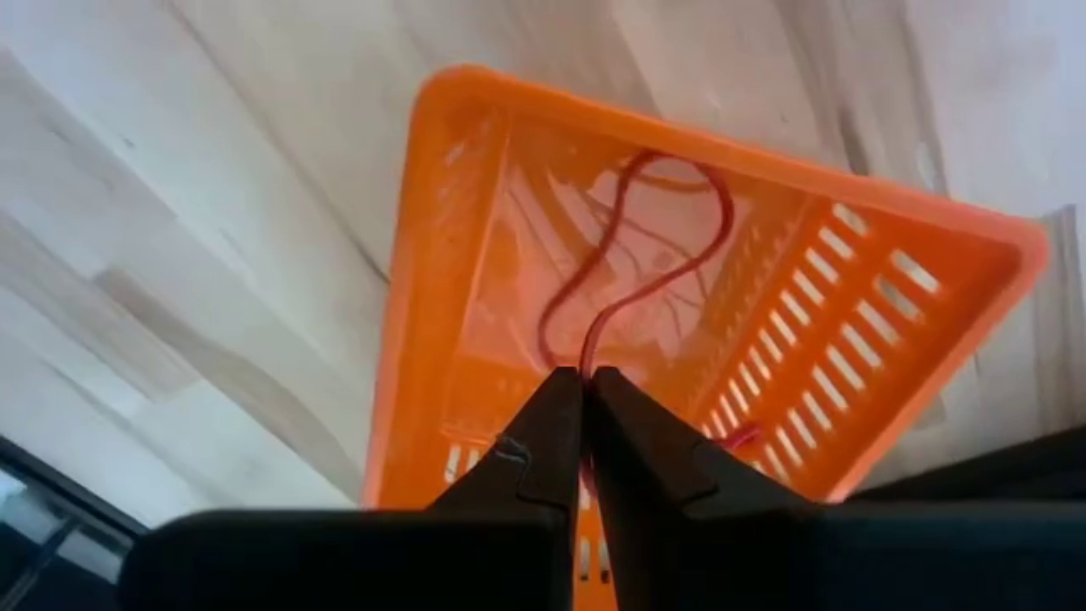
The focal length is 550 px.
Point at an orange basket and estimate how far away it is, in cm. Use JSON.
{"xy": [508, 221], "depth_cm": 15.7}
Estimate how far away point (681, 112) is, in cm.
14.1
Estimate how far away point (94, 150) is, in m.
0.157
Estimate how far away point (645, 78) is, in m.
0.137
